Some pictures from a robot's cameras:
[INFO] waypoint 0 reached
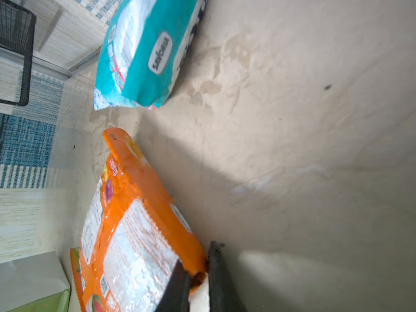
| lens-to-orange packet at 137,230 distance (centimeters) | 10.0 |
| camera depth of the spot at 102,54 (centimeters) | 16.6 |
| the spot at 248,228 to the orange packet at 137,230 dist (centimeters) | 6.2 |
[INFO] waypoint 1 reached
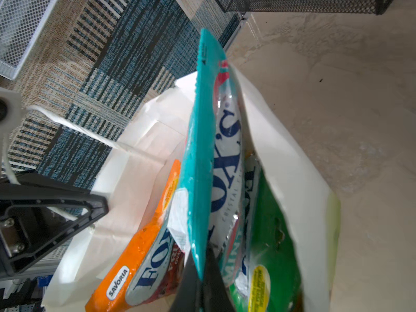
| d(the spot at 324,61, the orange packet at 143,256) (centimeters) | 42.2 |
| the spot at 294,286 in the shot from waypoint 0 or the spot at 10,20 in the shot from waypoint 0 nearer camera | spot at 294,286 in the shot from waypoint 0 |
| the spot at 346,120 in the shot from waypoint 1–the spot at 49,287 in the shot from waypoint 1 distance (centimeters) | 42.3 |
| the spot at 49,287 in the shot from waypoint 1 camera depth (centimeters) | 15.0 |
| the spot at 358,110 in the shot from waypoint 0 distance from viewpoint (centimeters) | 6.9 |
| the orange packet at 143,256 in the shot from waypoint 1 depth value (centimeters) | 15.4 |
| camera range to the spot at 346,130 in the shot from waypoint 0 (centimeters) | 7.0 |
